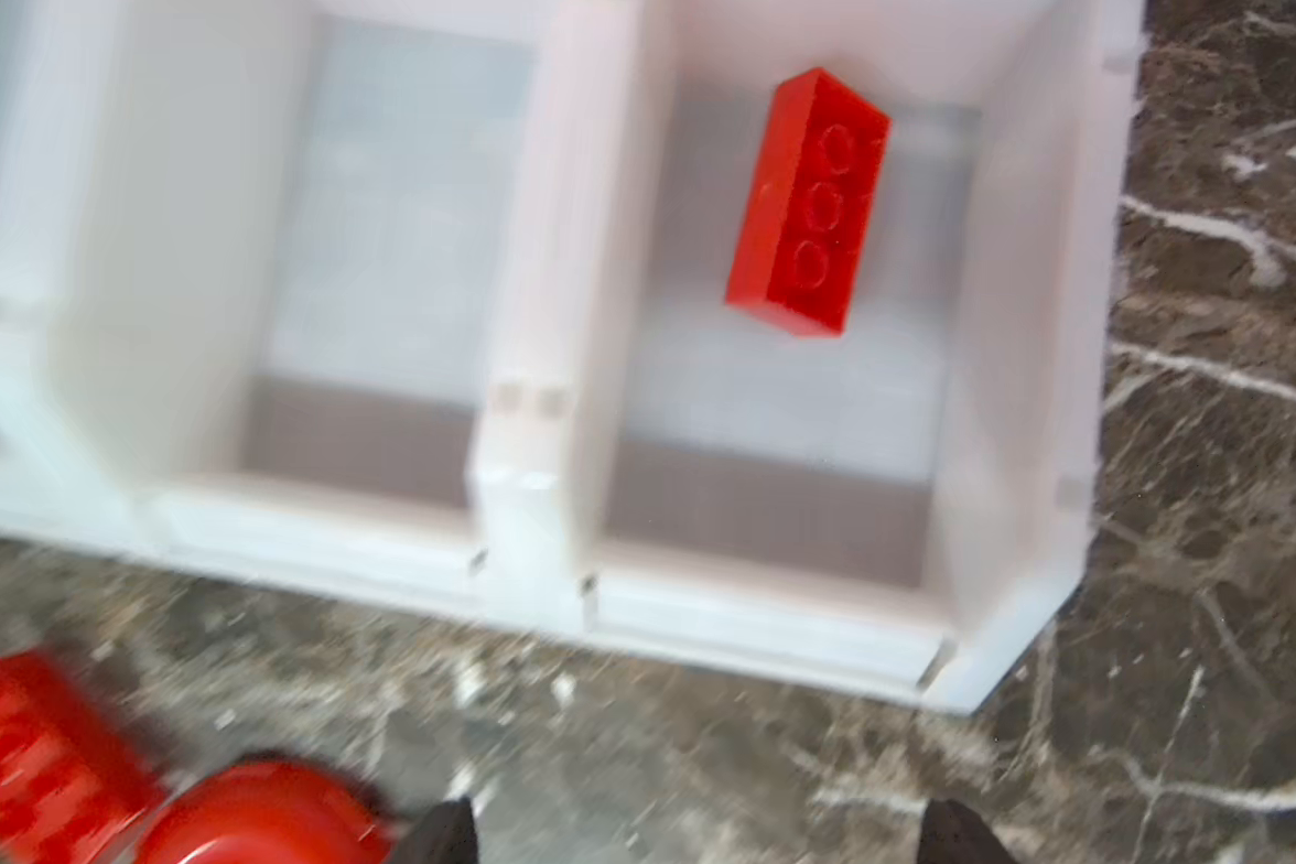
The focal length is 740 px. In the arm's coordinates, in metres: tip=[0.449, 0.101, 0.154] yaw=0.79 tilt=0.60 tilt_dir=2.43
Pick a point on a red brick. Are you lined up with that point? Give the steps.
Red brick: pixel (807, 200)
Going straight down, the gripper lands at: (712, 667)
Gap right in the image ≈ 0.026 m
Gap up in the image ≈ 0.120 m
Image right, in the arm's axes = (cos(yaw), sin(yaw)) = (cos(0.79), sin(0.79)) = (0.704, 0.710)
Image up, in the arm's axes = (-sin(yaw), cos(yaw)) = (-0.710, 0.704)
Move = gap right · image right + gap up · image up = 0.026 · (0.704, 0.710) + 0.120 · (-0.710, 0.704) = (-0.067, 0.103) m
Goal = tip + move = (0.449, 0.101) + (-0.067, 0.103) = (0.382, 0.204) m
Distance to move = √((-0.067)² + 0.103²) = 0.123 m
Lined up (within 0.02 m)? 0.123 ≥ 0.02, so no
